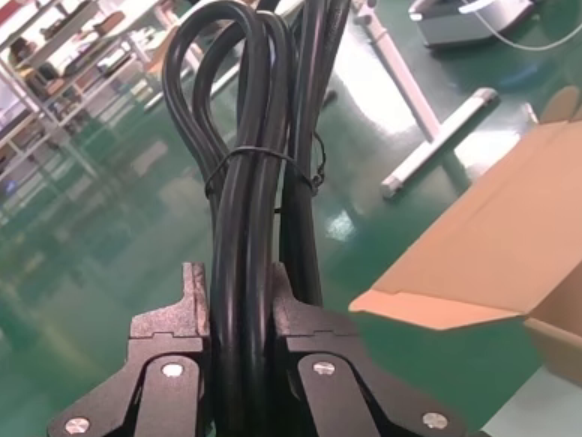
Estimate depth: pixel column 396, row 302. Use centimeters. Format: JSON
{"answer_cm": 54.0}
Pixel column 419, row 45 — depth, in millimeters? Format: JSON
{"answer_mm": 2698}
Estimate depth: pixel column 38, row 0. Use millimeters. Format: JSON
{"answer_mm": 5858}
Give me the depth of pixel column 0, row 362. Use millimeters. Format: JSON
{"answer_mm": 2992}
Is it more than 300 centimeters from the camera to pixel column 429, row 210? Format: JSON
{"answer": false}
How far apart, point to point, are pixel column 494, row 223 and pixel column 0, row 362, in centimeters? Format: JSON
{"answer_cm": 299.4}
